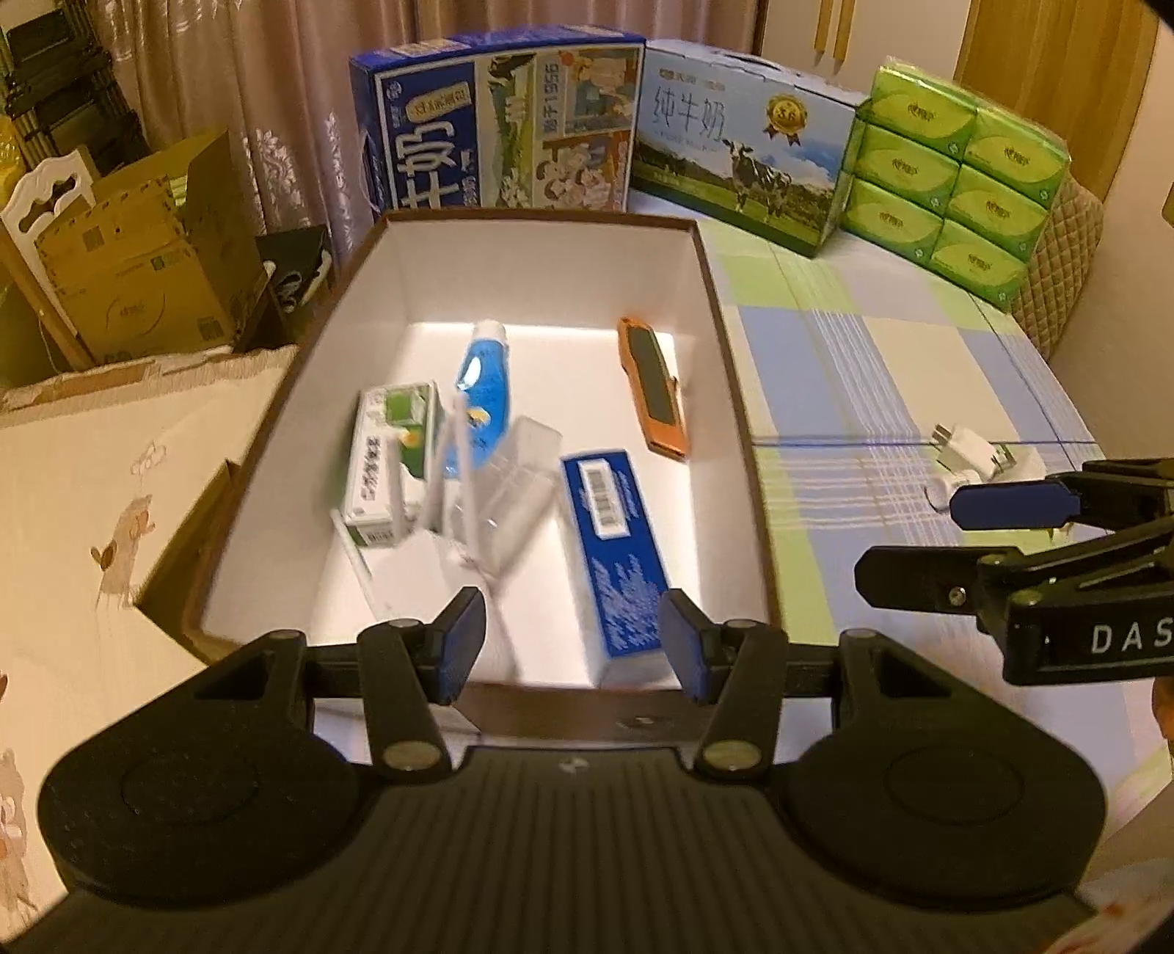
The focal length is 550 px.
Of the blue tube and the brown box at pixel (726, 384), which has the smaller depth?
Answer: the brown box
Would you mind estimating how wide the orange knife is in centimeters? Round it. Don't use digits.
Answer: four centimetres
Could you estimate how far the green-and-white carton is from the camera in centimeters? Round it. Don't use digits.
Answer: thirty-four centimetres
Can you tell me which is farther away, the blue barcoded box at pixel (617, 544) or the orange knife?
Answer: the orange knife
